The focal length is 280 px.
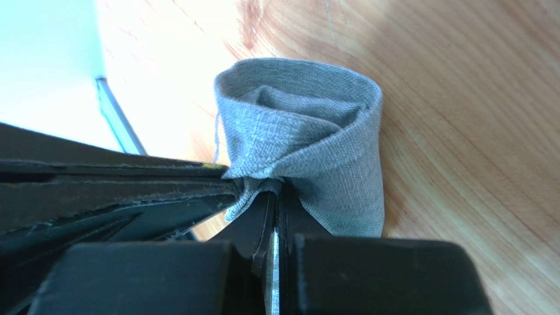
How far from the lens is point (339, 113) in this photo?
0.11m

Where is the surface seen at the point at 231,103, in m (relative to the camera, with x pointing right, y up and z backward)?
(-0.016, 0.019, -0.099)

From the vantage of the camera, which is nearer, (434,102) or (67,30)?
(434,102)

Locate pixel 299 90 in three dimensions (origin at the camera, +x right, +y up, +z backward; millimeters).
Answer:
(10, 28, -119)

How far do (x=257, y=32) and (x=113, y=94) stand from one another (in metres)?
0.41

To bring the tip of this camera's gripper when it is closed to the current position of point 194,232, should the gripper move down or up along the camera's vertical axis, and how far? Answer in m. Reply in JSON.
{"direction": "down", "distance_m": 0.082}

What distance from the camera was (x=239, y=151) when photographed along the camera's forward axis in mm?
102

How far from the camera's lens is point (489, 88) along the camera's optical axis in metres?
0.09

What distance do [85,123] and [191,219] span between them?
2.040 ft

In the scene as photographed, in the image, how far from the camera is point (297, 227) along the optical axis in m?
0.09

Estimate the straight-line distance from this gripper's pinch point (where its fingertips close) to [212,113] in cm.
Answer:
10.7

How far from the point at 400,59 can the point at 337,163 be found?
46mm

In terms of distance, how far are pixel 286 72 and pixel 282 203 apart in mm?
54

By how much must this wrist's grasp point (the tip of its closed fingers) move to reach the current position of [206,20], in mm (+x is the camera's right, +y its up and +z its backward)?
(-47, 111, -44)

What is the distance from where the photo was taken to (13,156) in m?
0.07

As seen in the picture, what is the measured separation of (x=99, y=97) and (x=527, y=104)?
655mm

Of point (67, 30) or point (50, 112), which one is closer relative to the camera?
point (67, 30)

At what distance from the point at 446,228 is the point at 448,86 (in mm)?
55

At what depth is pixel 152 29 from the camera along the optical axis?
0.881 feet

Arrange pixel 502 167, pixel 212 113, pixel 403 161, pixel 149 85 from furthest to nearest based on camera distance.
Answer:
pixel 149 85 > pixel 212 113 > pixel 403 161 > pixel 502 167

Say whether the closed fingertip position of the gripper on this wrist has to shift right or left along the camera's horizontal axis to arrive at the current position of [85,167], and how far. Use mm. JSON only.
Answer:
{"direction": "left", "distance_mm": 53}

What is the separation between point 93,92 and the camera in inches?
21.76

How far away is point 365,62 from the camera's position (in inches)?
4.51

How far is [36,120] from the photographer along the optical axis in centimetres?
52.6

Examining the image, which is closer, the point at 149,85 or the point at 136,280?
the point at 136,280

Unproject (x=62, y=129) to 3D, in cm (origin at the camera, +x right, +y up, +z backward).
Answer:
(-44.1, 5.5, -57.4)

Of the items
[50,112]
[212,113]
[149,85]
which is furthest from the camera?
[50,112]
